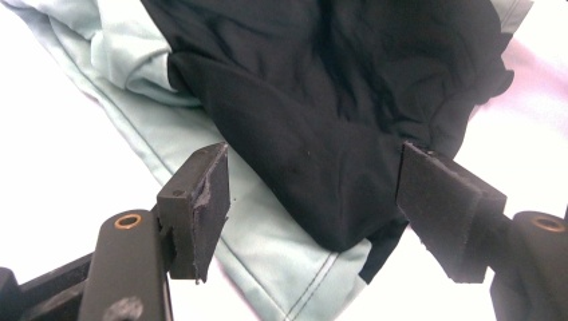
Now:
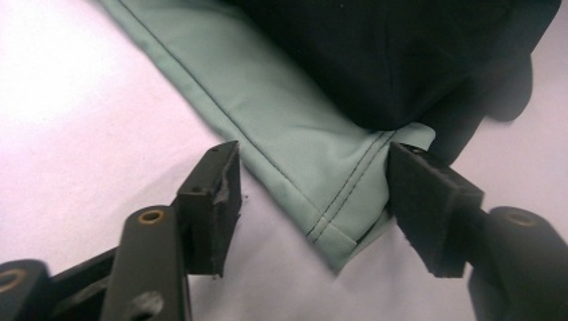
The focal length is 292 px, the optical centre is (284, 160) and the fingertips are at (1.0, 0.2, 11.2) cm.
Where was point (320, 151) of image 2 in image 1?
[288, 261]
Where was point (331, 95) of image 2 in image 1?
[297, 219]
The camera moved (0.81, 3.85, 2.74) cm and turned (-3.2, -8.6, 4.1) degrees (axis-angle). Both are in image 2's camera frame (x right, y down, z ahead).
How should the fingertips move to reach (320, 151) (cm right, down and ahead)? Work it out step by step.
Match in image 1: (288, 261)
Lens distortion: small
With the camera's turn undone = (288, 261) rotated by (3.2, 8.6, -4.1) degrees = (338, 242)
Shift in y = 242 - 151 = 91 px
Pixels from centre = 242 - 160 = 82 px
Depth = (focal length * move down - pixels from centre * move ahead) / shift = (292 * 3.85 - 82 * 2.74) / 91 = (1124.2 - 224.68) / 91 = 899.52 / 91 = 9.9 cm
Right of the camera = (x - centre x) * depth / focal length = (320 - 284) * 9.9 / 292 = 1.2 cm
Down from the camera = (y - centre y) * depth / focal length = (151 - 160) * 9.9 / 292 = -0.3 cm
Offset = (right, down, depth) - fingertips = (1.2, -0.3, 9.9) - (1.0, 0.2, 11.2) = (0.2, -0.5, -1.3) cm
Between the fingers? yes
